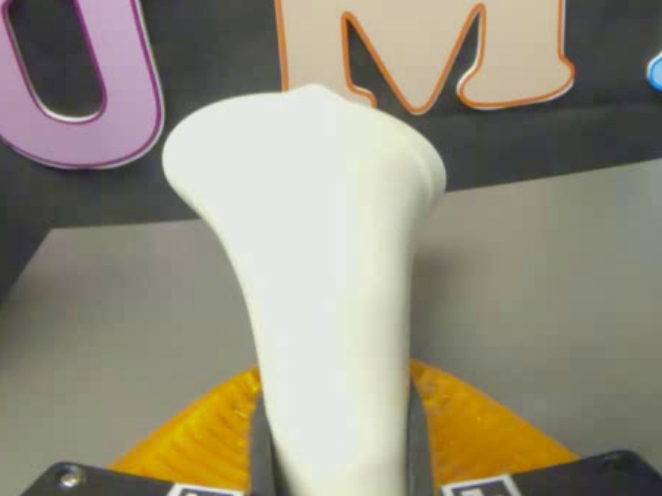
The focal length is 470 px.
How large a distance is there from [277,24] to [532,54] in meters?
0.245

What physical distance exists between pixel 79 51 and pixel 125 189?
0.586ft

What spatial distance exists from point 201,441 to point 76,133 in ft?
1.440

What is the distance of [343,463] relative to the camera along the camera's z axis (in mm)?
102

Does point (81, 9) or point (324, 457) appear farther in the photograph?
point (81, 9)

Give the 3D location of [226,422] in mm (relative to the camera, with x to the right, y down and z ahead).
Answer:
(-27, 53, 114)

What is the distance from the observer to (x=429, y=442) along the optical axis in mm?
102

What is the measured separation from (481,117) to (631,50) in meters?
0.196

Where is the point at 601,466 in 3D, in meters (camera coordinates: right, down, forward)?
(0.051, 0.054, 0.073)

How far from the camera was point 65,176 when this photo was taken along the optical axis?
466 mm

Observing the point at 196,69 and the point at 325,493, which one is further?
the point at 196,69

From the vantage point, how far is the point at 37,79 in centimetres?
37.9

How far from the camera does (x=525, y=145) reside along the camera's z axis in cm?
46.2

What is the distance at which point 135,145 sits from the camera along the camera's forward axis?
1.445 ft

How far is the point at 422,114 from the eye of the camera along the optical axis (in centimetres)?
43.4

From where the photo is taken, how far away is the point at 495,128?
448 mm

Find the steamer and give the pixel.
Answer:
[321,280]

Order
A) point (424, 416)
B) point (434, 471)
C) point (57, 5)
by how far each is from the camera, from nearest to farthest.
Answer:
point (434, 471), point (424, 416), point (57, 5)
